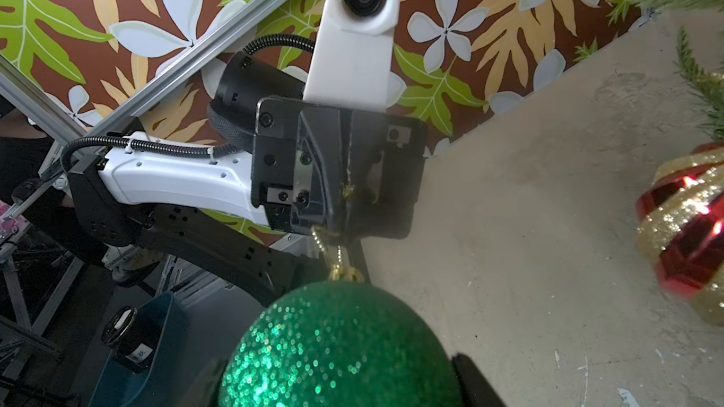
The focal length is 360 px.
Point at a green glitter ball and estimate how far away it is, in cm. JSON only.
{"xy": [341, 401], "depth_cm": 6.5}
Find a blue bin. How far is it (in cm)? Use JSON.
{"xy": [129, 406], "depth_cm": 65.3}
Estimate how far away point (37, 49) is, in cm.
57.3
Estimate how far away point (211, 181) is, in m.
0.343
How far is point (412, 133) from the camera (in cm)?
21.7
